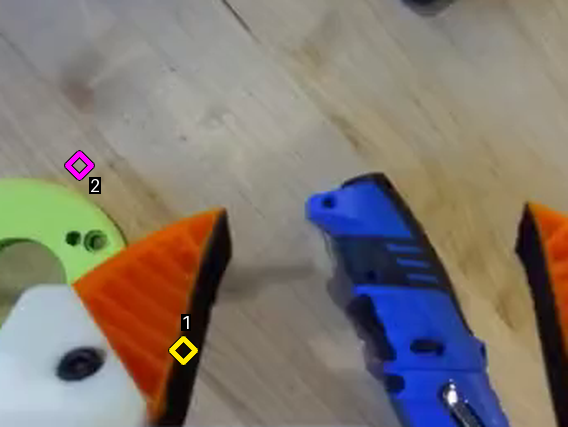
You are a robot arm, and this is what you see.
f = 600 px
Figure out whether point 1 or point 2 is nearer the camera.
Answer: Point 1.
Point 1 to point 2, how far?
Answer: 17.8cm.
